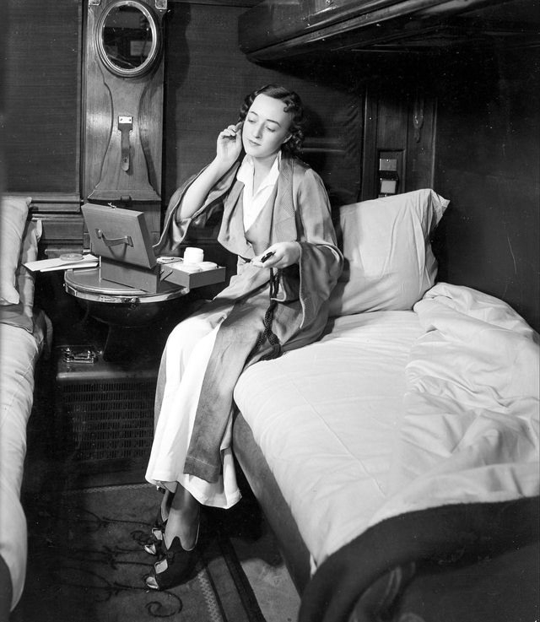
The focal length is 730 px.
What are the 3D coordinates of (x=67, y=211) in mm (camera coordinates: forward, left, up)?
(2469, 684, 336)

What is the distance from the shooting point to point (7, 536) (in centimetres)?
114

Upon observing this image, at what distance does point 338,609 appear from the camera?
1.06 meters

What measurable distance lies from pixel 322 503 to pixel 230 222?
46.1 inches

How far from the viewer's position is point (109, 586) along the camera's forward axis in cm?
171

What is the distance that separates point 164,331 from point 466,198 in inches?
43.3

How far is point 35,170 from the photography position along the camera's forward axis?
95.7 inches

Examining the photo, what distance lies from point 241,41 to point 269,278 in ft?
2.93

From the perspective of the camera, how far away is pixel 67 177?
2.44 meters

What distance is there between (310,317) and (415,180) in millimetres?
910

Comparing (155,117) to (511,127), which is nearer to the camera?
(511,127)

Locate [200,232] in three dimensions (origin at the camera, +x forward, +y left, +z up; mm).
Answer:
(2598, 247, 279)

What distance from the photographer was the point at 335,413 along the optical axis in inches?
63.5

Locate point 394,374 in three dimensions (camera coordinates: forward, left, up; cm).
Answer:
(186, -32, -16)

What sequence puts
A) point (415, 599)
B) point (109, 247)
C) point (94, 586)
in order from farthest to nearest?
1. point (109, 247)
2. point (94, 586)
3. point (415, 599)

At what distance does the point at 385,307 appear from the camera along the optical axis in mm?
2414

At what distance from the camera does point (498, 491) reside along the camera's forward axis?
3.50 ft

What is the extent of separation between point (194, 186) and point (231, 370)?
2.30 ft

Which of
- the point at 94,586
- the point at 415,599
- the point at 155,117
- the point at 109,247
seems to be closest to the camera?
the point at 415,599

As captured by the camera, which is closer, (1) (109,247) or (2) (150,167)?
(1) (109,247)

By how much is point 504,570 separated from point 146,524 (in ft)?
4.15

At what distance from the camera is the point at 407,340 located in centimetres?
213

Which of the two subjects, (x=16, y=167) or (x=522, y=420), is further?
(x=16, y=167)
